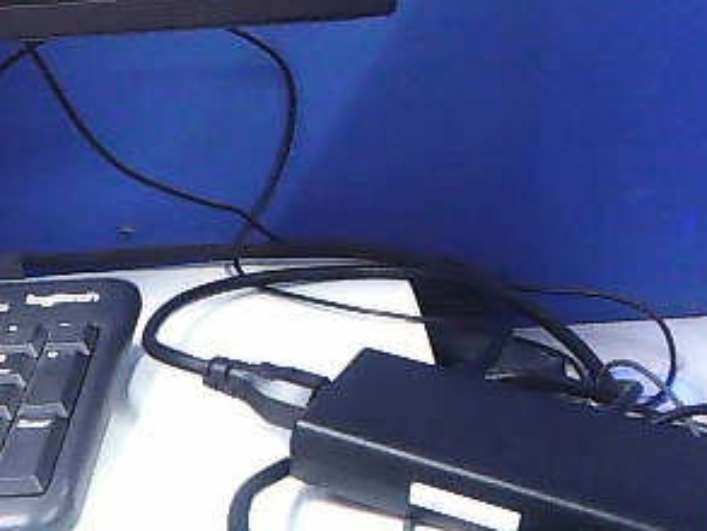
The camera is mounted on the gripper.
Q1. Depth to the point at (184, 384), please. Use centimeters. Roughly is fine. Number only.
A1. 44

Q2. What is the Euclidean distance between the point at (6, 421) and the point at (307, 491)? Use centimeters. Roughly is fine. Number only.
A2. 11

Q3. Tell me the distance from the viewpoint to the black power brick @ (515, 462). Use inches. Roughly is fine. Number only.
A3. 13

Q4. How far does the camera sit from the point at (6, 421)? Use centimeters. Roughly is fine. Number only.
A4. 37

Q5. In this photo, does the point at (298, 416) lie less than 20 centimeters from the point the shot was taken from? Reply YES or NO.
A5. NO.

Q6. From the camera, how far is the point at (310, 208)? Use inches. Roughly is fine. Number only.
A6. 24

